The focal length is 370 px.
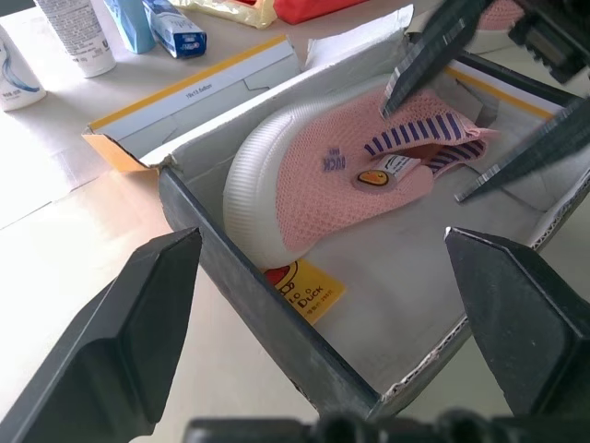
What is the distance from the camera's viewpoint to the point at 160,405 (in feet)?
0.239

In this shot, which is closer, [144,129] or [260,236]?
[260,236]

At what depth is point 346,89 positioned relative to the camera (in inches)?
8.53

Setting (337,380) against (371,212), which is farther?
(371,212)

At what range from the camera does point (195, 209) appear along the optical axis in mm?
143

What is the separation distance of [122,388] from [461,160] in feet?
0.728

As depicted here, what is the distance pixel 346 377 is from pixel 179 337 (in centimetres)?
4.8

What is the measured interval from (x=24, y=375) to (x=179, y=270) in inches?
6.43

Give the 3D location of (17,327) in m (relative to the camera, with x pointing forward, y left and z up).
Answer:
(0.199, 0.155, -0.058)

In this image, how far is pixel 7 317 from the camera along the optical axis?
0.204 m

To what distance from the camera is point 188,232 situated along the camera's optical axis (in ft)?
0.309

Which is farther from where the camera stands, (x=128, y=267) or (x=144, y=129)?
(x=144, y=129)

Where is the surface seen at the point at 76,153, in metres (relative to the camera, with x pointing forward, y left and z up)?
(0.294, 0.179, 0.057)

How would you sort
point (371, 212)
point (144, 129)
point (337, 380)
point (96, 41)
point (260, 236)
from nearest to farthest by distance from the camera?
point (337, 380)
point (260, 236)
point (371, 212)
point (144, 129)
point (96, 41)

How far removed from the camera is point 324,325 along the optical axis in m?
0.184

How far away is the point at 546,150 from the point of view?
12.9cm

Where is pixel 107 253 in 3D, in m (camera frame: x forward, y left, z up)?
(0.227, 0.119, -0.019)

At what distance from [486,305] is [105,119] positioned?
0.232m

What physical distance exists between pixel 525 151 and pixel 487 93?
0.114 m

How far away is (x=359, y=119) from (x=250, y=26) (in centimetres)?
29.8

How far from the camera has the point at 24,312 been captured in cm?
20.5

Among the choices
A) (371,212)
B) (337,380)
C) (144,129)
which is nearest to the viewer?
(337,380)

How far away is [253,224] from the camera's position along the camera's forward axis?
16.3cm
